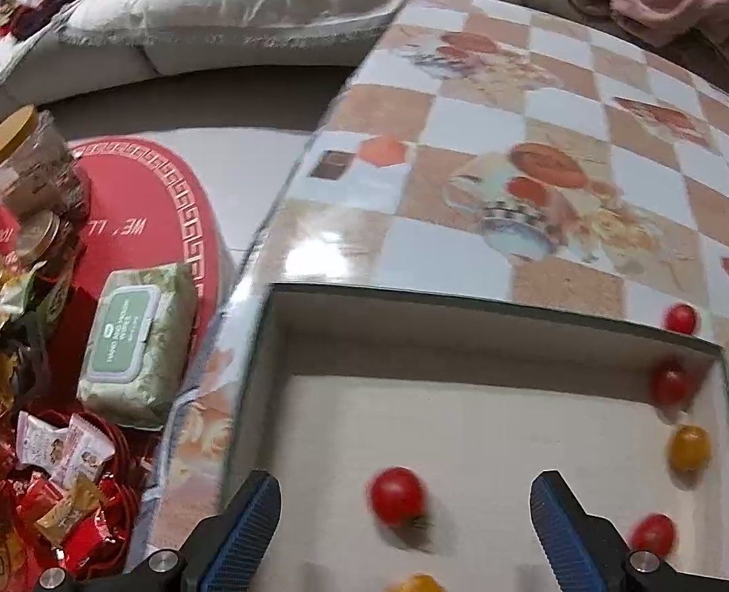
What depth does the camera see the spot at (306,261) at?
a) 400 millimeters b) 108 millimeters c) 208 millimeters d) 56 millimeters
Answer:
c
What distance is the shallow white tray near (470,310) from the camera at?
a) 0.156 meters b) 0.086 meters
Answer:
a
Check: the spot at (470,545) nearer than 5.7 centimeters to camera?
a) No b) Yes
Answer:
a
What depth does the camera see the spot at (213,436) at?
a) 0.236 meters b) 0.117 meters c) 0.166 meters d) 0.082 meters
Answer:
c
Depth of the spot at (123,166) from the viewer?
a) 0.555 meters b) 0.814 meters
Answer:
a
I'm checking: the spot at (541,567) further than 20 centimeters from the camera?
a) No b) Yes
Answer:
a
